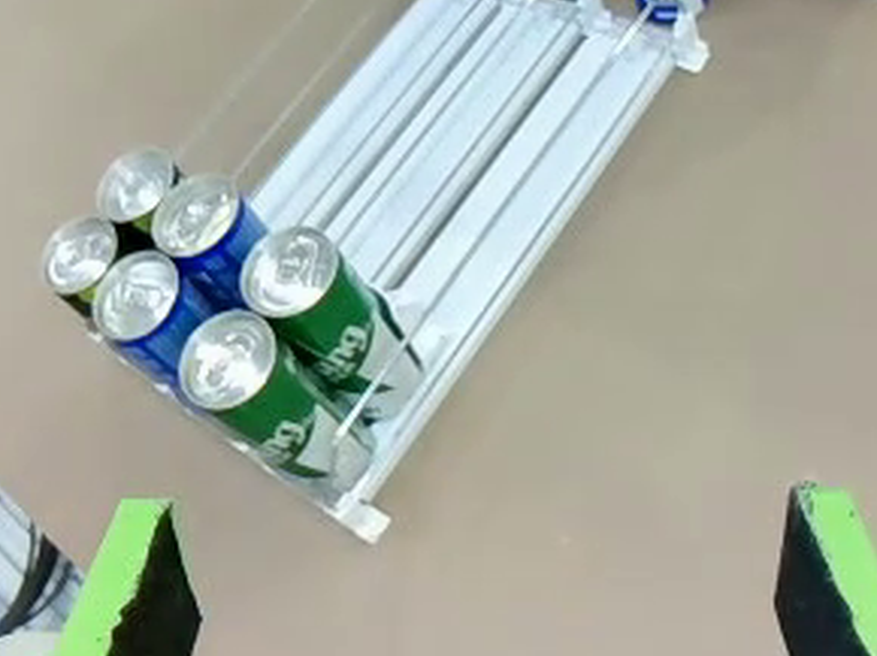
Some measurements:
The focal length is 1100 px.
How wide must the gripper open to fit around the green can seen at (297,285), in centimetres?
That'd be about 5 centimetres.
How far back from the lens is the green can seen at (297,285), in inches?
Depth: 20 inches.
